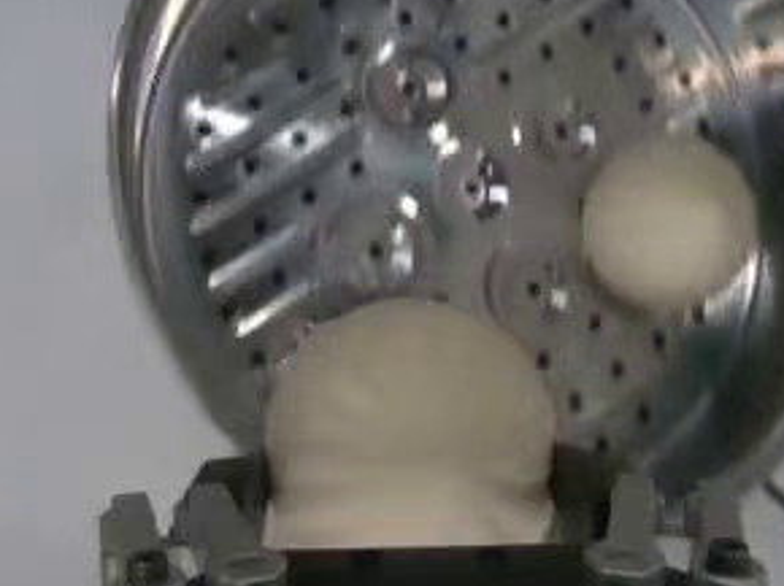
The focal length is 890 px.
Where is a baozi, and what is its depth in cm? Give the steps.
Location: (669, 220)
Edges: (597, 274), (739, 171)
Apparent span = √((739 - 597)² + (274 - 171)²) = 175 px
Actual span ≈ 7.3 cm
Depth = focal length × actual span / apparent span = 890 × 7.3 / 175 = 37.1 cm
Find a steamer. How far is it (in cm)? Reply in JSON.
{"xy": [331, 87], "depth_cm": 39.1}
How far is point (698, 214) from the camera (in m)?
0.367
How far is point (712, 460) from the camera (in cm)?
35.5
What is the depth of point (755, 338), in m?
0.383
